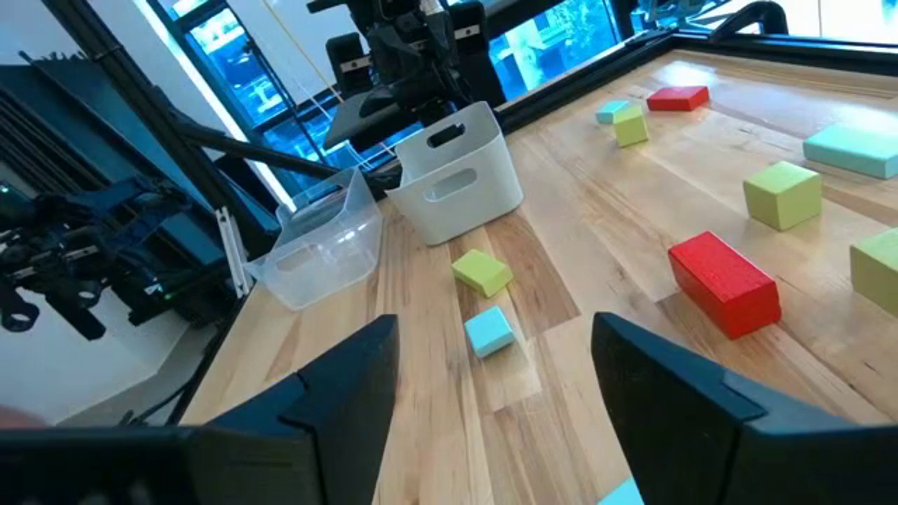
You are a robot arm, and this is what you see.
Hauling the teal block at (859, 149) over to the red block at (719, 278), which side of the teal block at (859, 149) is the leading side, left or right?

left

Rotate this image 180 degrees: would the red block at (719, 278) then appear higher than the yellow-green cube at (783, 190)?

yes

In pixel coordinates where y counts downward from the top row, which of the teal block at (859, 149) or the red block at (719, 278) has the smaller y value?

the teal block

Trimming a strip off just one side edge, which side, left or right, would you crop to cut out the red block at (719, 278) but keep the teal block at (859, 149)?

left

